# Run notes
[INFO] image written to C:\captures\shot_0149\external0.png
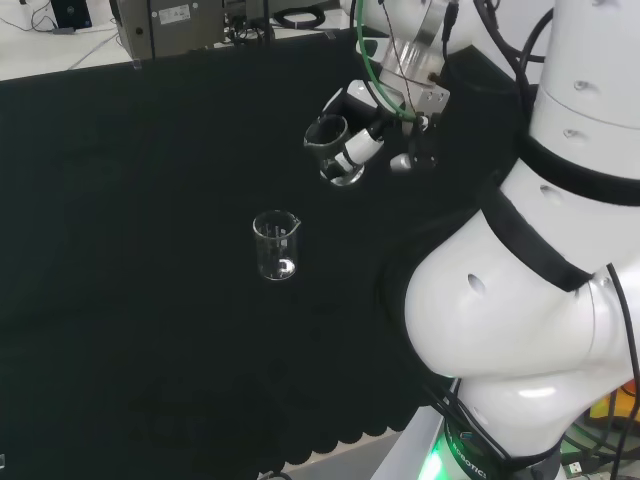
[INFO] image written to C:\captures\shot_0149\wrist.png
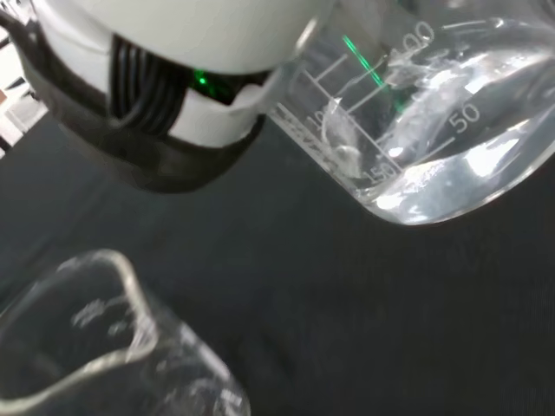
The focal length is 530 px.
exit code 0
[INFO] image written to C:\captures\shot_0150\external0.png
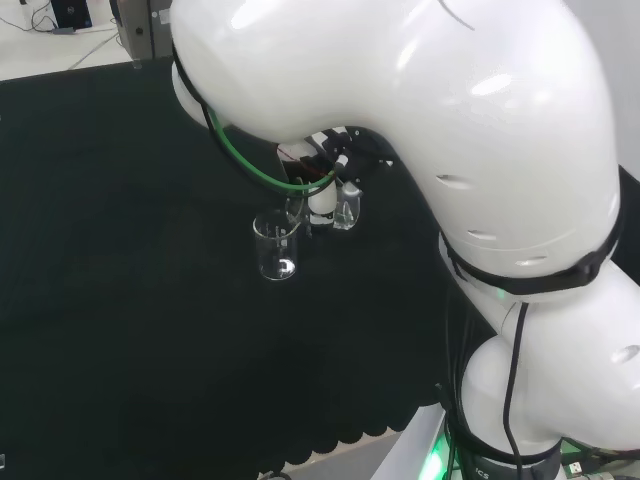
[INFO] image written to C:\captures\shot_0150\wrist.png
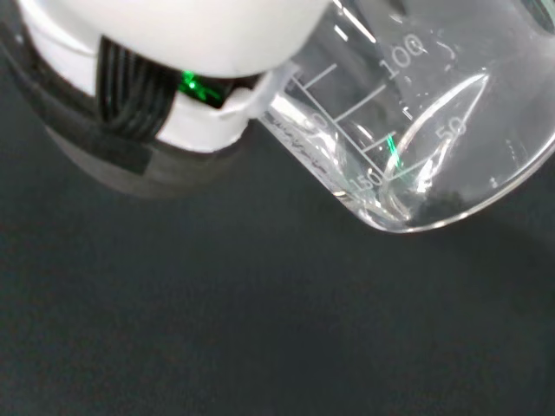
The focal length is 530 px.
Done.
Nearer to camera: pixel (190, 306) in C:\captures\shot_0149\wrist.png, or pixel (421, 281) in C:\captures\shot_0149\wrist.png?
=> Pixel (421, 281) in C:\captures\shot_0149\wrist.png
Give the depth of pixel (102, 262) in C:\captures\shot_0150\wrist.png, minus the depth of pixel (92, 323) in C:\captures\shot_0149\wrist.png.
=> -13.4cm
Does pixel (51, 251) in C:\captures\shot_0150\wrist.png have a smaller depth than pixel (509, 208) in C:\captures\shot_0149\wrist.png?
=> Yep
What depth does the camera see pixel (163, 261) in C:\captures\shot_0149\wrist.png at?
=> ~36.3cm
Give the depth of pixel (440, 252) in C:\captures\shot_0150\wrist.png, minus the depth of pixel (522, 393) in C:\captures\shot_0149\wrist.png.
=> 4.1cm
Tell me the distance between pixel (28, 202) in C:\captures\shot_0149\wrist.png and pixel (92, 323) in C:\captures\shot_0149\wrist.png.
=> ~23.3cm
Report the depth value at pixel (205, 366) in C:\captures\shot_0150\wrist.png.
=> ~20.9cm
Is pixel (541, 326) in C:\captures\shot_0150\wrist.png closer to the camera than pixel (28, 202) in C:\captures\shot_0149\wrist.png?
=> Yep
